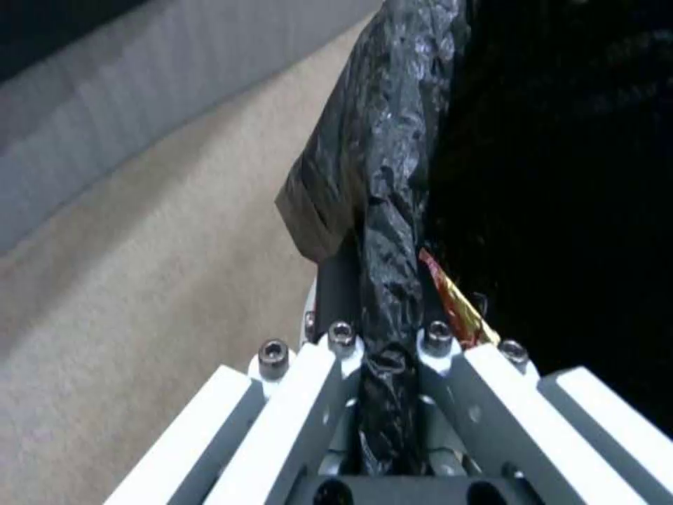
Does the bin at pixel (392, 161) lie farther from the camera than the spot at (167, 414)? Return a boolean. false
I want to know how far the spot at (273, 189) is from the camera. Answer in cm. 56.8
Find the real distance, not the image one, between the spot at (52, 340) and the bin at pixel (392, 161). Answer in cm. 49.2
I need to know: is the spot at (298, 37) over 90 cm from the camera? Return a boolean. false
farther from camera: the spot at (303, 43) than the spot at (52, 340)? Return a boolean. true
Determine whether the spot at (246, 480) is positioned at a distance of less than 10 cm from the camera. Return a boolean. true
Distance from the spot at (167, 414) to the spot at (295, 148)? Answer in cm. 38.0
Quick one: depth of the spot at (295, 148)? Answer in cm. 61.7
